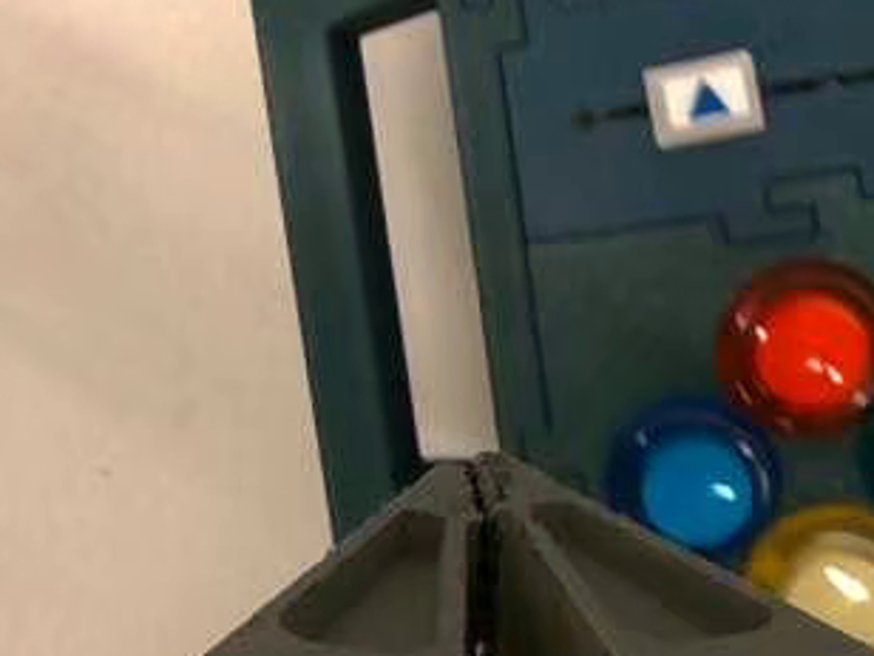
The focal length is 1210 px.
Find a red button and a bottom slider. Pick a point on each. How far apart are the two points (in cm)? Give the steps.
Red button: pixel (810, 347), depth ~ 21.5 cm
Bottom slider: pixel (707, 97), depth ~ 20.8 cm
Offset in the image plane ~ 4.8 cm
Depth offset = 21.5 - 20.8 = 0.7 cm
Total distance = sqrt(offset in the image plane**2 + depth offset**2) = sqrt(4.8**2 + 0.7**2) = 4.9 cm
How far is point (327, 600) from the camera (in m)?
0.095
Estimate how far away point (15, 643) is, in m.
0.363
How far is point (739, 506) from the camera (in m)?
0.221
